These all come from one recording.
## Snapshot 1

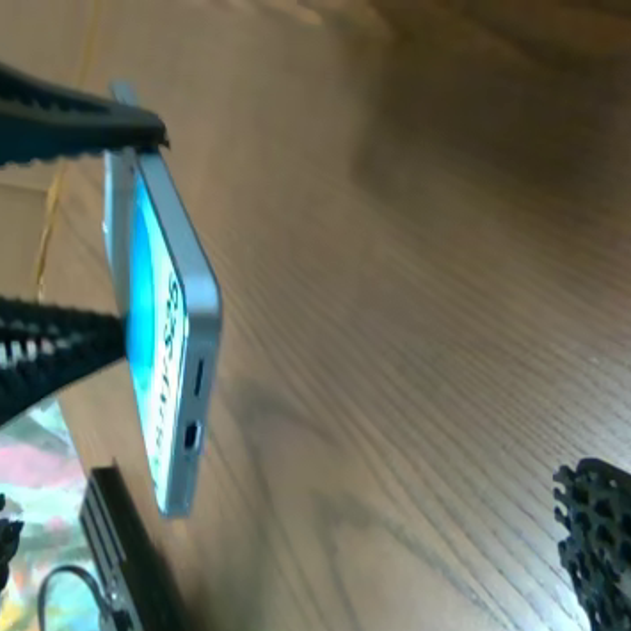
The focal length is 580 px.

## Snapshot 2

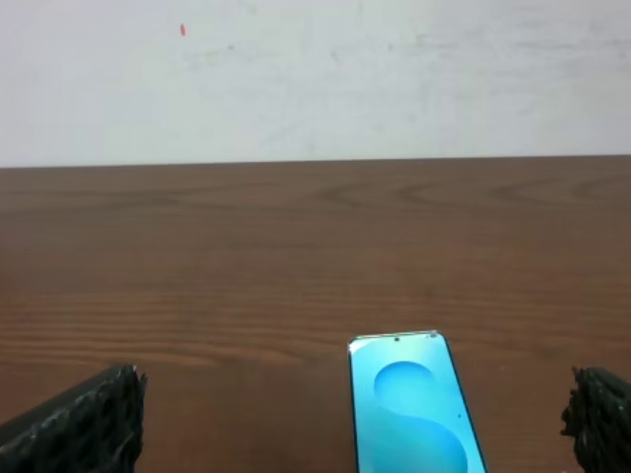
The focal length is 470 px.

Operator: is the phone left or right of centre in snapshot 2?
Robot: right
